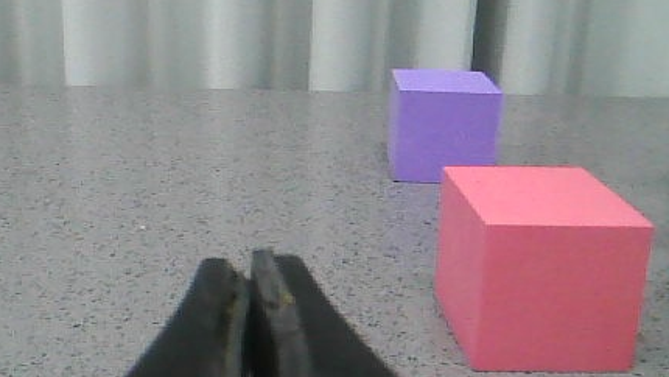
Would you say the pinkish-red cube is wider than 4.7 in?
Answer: no
